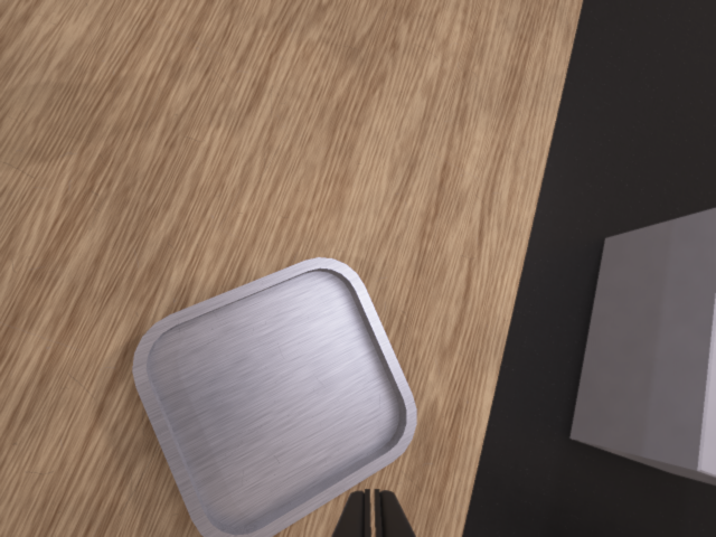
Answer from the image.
Where along the depth axis is the tray at (274, 397), counting from the camera, in centimeters? Reply in plain English.
Somewhere near 27.7 centimeters.
Where along the depth axis is pixel (99, 433), counting from the camera, in centimeters? Reply in plain English.
Somewhere near 24.9 centimeters.
Where along the depth axis is pixel (135, 29), counting from the camera, in centimeters? Reply in plain English.
Somewhere near 29.2 centimeters.
Where along the depth axis is pixel (436, 207), counting from the camera, in centimeters? Reply in plain English.
Somewhere near 33.8 centimeters.
Where along the depth axis is pixel (236, 175), counting from the camera, in centimeters? Reply in plain English.
Somewhere near 29.6 centimeters.
Where along the depth axis is pixel (591, 398), counting from the camera, in centimeters? Reply in plain English.
Somewhere near 118.3 centimeters.
In this picture, how far from the camera is pixel (593, 331), in centimeters? Reply in plain English.
Somewhere near 126.0 centimeters.
